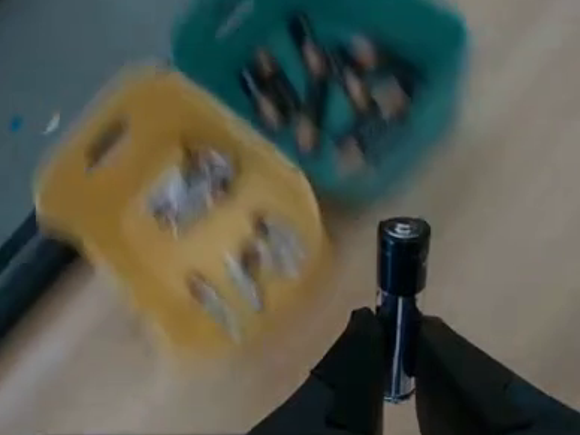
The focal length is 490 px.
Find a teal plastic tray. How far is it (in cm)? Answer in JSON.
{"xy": [374, 6], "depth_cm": 25.9}
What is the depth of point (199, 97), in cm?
24.4
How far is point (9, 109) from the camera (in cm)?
161.8
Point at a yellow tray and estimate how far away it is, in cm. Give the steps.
Position in the image: (153, 117)
Edge pixels: (84, 118), (293, 310)
Size in the image = √((293 - 84)² + (310 - 118)²) = 284 px
Real size ≈ 16.1 cm
Distance = focal length · real size / size in the image = 490 · 16.1 / 284 = 27.8 cm
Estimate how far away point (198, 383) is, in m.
0.263
